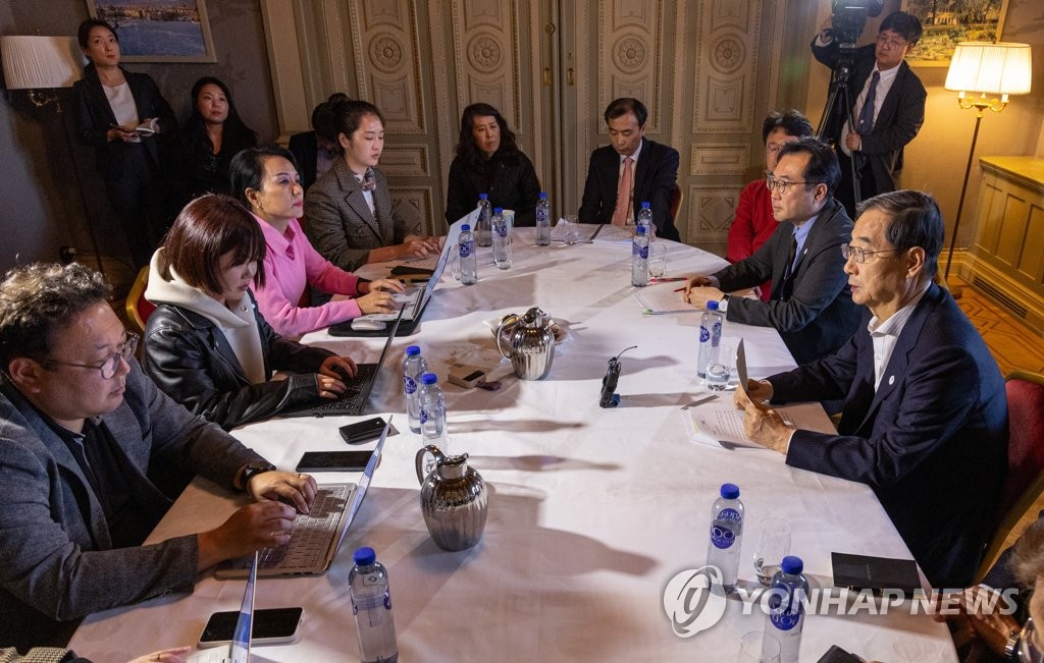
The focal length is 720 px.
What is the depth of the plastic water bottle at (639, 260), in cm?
268.4
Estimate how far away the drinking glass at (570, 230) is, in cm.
338.7
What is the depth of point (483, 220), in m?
3.334
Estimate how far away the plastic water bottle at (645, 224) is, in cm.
306.8
